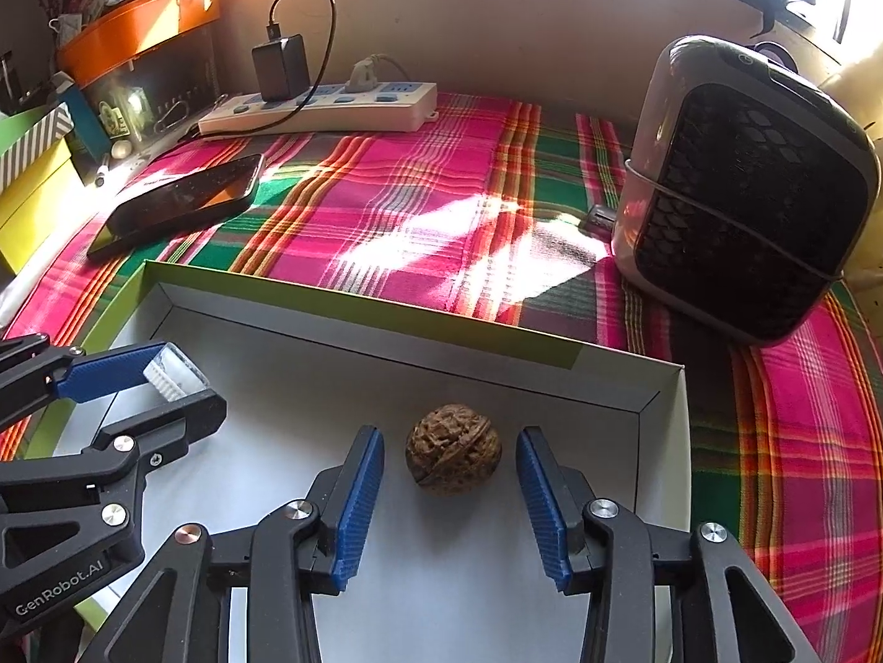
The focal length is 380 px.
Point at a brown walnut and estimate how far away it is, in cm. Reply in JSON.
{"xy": [453, 456], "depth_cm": 11.0}
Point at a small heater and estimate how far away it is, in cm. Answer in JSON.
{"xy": [741, 185], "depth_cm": 10.6}
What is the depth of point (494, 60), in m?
0.335
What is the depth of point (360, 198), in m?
0.220
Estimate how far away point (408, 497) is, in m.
0.121
